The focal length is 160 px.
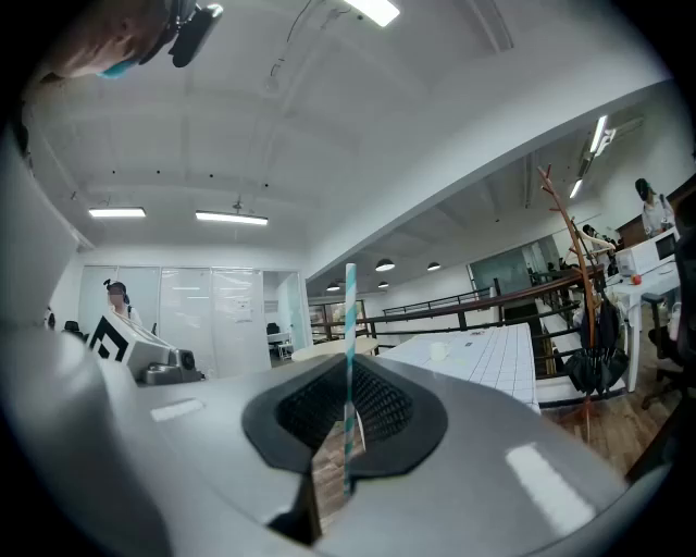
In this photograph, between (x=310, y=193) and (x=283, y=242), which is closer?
(x=310, y=193)

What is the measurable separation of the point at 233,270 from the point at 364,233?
2968 millimetres

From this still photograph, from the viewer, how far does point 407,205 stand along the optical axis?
1825mm

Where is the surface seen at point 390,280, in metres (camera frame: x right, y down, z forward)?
(2.158, 0.219, 8.475)

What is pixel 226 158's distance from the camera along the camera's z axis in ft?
6.757

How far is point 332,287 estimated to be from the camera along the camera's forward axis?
21.326 feet

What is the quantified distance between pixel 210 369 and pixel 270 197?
3742mm

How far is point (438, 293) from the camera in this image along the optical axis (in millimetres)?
6866

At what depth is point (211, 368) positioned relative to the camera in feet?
7.913

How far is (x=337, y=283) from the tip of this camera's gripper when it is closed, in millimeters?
6671

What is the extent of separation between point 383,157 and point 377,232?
1200 mm

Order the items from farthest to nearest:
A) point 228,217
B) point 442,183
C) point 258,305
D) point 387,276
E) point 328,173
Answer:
point 387,276, point 258,305, point 328,173, point 228,217, point 442,183

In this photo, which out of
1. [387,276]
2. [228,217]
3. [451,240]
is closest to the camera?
[228,217]

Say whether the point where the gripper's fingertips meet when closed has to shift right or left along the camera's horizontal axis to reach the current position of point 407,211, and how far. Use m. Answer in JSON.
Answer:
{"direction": "right", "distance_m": 0.692}

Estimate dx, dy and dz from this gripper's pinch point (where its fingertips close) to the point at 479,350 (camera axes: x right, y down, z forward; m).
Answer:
(0.753, 0.380, 0.651)

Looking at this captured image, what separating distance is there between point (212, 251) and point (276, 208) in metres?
1.763

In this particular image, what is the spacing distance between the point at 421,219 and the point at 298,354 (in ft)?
16.736

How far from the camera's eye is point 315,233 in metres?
3.927

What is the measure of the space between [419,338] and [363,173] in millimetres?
2618

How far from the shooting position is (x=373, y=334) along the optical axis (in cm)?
238.1

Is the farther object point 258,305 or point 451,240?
point 451,240

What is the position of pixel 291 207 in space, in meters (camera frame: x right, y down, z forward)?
(-1.344, -1.597, 3.537)

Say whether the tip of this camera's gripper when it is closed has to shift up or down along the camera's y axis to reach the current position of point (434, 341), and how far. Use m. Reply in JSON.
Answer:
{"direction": "down", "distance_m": 0.491}

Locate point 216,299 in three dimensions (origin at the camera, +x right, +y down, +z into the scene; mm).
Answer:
(-2756, 493, 2849)

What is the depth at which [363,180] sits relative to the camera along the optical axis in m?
2.521

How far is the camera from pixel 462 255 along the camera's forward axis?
5717 millimetres

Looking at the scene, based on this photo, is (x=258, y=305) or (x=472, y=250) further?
(x=472, y=250)
